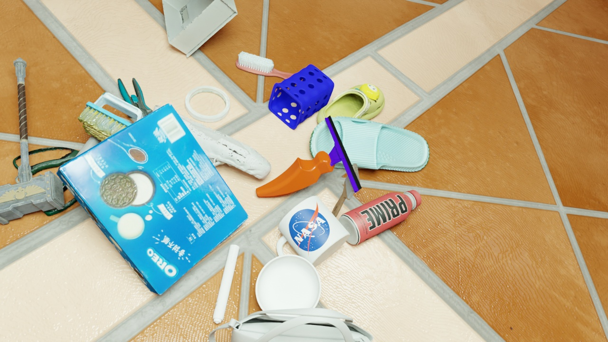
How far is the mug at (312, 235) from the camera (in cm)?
76.4
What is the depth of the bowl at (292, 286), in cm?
70.7
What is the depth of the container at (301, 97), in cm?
94.7
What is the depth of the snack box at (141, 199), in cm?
69.4
